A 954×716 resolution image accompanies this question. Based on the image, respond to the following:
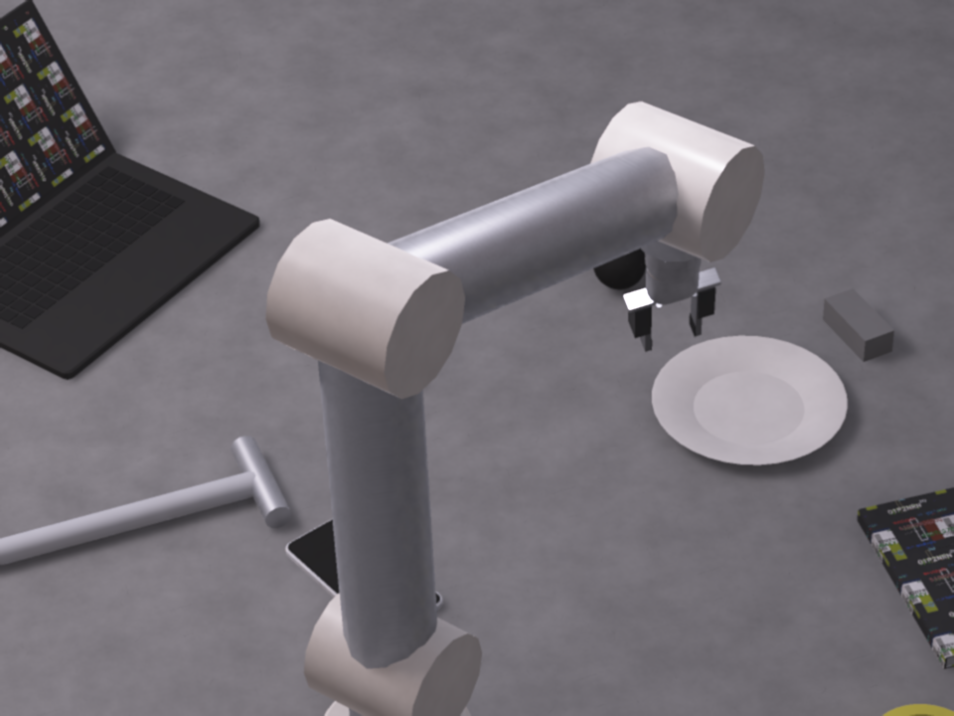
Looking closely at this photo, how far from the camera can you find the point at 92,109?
3.325m

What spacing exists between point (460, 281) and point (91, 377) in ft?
2.804

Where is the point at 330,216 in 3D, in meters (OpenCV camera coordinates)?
(-0.160, -0.154, 3.266)

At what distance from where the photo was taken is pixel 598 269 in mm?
3136

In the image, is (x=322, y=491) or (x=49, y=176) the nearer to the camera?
(x=322, y=491)

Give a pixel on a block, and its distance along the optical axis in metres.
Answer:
[858,325], 3.067 metres

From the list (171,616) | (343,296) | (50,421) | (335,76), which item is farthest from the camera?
(335,76)

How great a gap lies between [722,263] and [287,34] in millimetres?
655

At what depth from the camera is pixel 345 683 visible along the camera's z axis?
2557mm

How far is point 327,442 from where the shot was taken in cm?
239.6

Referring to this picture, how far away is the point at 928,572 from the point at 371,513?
65.4 centimetres

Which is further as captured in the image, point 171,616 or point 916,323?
point 916,323

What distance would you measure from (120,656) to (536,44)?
3.475ft

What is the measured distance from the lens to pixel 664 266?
2651mm

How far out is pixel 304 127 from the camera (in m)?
3.390

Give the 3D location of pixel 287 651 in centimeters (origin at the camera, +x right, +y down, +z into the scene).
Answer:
(-17.5, 27.1, 276.9)

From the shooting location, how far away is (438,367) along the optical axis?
91.73 inches

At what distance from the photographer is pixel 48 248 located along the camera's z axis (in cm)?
321.0

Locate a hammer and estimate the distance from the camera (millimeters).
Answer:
(161,508), 2886 millimeters
